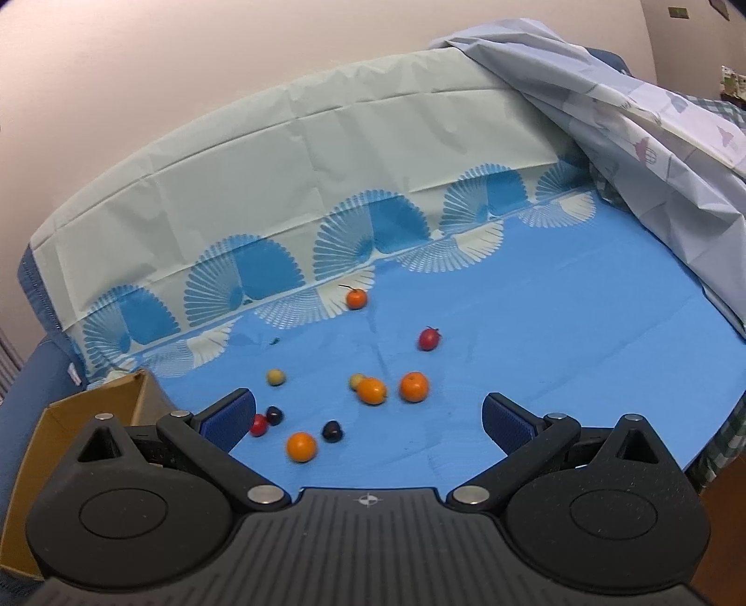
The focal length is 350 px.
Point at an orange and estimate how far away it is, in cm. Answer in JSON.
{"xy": [415, 386], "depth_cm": 42.7}
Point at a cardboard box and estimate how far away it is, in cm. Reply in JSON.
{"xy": [138, 409], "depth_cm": 37.0}
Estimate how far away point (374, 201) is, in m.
0.705
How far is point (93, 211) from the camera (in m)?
0.559
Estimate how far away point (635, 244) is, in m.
0.554
